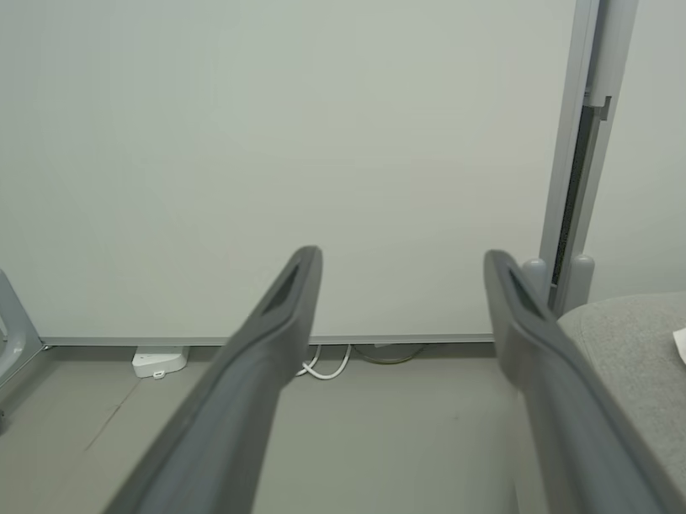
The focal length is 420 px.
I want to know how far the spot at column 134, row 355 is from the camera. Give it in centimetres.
approx. 92.9 cm

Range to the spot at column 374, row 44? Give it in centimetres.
approx. 52.3 cm

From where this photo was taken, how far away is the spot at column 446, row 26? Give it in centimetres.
approx. 49.7 cm

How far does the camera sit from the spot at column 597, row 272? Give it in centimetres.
approx. 65.7 cm

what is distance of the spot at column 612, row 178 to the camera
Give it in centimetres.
approx. 56.7 cm

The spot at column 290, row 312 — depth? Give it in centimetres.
approx. 8.7 cm

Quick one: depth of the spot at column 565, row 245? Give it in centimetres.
approx. 64.7 cm

